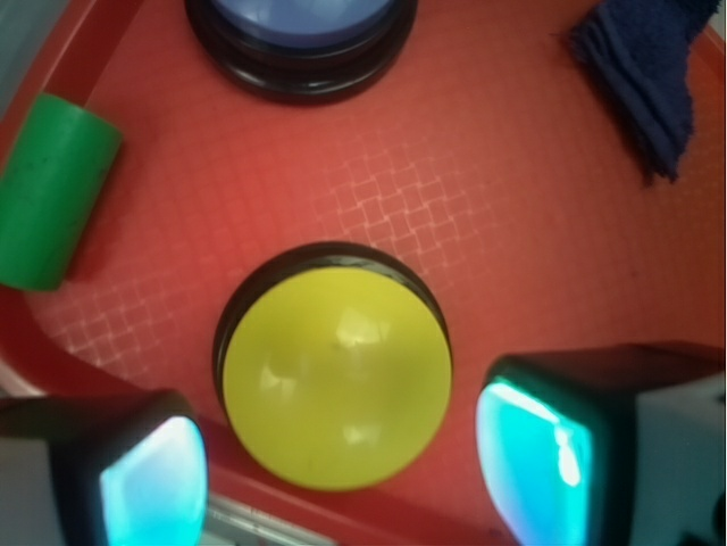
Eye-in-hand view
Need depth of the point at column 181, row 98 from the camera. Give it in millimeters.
The camera is 133 mm from the point at column 181, row 98.

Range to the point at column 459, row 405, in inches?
Close to 5.9 in.

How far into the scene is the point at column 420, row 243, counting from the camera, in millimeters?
145 mm, roughly.

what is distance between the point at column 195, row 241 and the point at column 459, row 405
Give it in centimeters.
roughly 12.0 cm

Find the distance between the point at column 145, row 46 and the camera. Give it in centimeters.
Around 13.1 cm.

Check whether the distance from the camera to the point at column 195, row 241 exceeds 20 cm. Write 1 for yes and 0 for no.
0

